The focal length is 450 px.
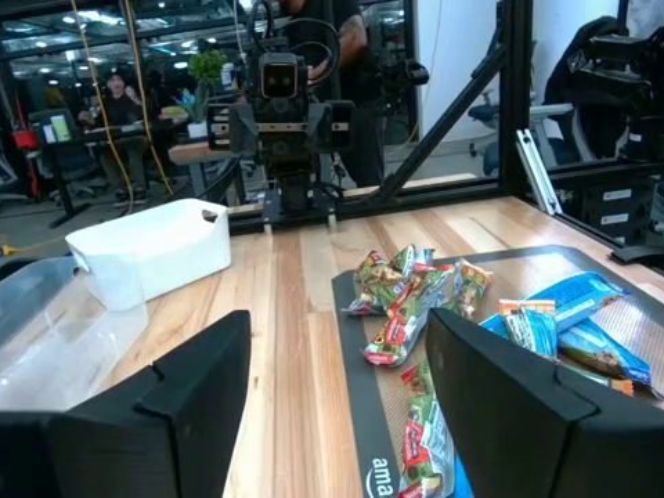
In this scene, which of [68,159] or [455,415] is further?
[68,159]

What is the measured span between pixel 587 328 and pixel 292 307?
27.6 centimetres

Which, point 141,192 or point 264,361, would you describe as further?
point 141,192

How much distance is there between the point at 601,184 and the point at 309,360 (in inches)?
23.26

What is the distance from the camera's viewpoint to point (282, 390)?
36.4 centimetres

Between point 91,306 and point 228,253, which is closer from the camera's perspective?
point 91,306

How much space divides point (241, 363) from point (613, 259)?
21.17 inches

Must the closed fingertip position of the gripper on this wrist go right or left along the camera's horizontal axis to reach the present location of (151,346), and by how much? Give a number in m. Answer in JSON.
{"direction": "left", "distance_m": 0.190}

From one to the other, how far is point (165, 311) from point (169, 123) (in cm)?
335.1

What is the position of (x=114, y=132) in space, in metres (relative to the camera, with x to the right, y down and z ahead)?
(-1.832, -0.982, 3.638)

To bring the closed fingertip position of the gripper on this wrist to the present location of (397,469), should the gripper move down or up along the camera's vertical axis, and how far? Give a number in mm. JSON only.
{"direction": "down", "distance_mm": 119}

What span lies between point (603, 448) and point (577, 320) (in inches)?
13.77

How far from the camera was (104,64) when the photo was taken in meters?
3.701

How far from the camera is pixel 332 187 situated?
75.0 centimetres

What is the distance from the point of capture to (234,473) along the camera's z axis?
291mm

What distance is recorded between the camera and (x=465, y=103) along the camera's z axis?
0.683 meters

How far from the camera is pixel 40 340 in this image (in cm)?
47.1

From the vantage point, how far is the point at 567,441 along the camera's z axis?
0.061 metres

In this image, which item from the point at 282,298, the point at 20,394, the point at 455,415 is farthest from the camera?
the point at 282,298

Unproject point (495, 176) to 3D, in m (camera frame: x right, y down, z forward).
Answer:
(0.282, -0.126, 0.797)

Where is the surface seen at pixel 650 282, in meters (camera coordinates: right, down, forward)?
(0.313, 0.034, 0.459)

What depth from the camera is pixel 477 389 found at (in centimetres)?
8.3

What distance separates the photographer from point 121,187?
13.248ft

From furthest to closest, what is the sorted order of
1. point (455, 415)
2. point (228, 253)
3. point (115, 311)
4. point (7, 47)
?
point (7, 47) > point (228, 253) > point (115, 311) > point (455, 415)

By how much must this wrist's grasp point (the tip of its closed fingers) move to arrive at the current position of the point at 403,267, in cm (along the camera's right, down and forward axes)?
(7.2, 0.0, 37.0)

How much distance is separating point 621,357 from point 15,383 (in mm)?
471

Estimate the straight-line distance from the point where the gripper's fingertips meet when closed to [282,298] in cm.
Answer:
41.2
